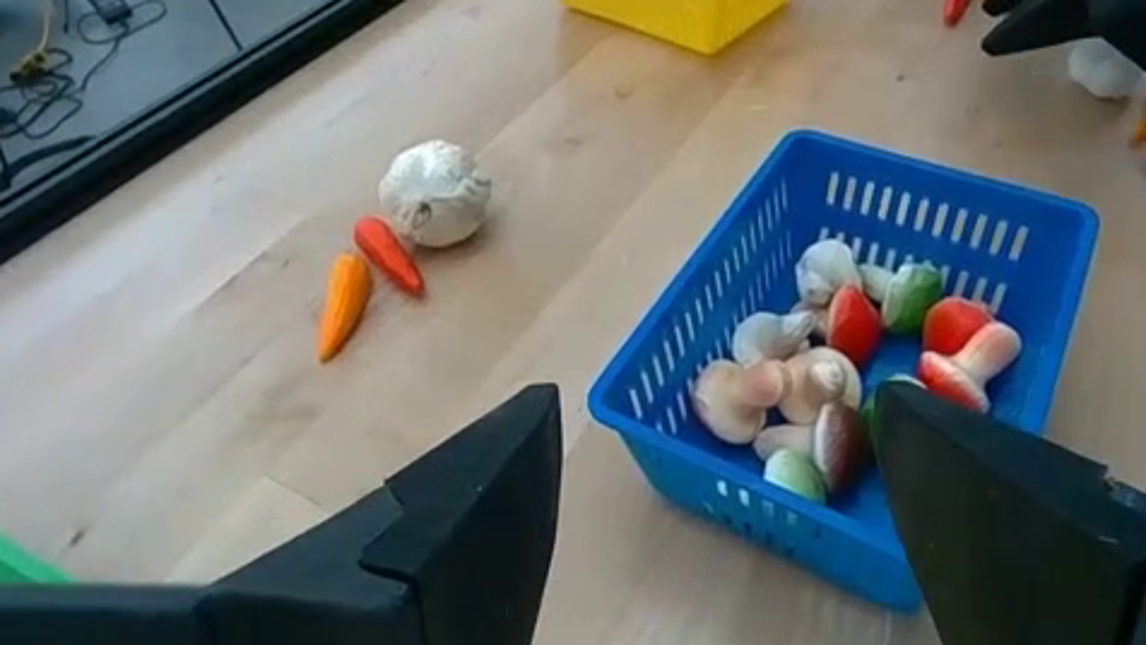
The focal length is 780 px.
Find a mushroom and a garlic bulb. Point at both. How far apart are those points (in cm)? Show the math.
Mushroom: pixel (740, 391), depth ≈ 25.9 cm
Garlic bulb: pixel (434, 191), depth ≈ 33.1 cm
Gap in the image plane ≈ 14.2 cm
Depth gap = 33.1 - 25.9 = 7.2 cm
Straight-line distance = √(gap in the image plane² + depth gap²) = √(14.2² + 7.2²) = 15.9 cm
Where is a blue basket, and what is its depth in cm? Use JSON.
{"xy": [1007, 237], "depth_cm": 27.8}
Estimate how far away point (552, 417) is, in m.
0.099
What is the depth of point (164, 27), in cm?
258.0
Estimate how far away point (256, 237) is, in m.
0.370
